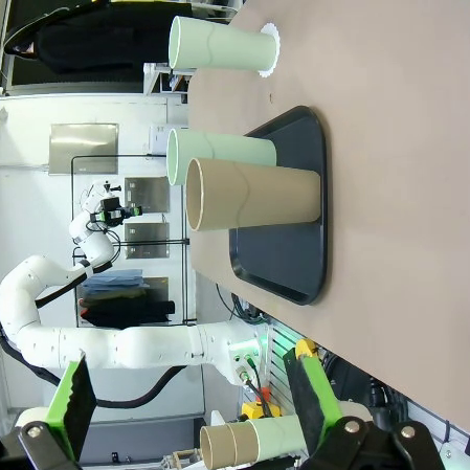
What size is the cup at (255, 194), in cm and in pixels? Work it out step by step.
Physical size ≈ 16.5 cm
Edge pixels: (186, 194), (319, 194)
Size in pixels = 319 - 186 = 133 px
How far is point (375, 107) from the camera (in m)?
0.333
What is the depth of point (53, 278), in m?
1.088
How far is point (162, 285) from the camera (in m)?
4.527
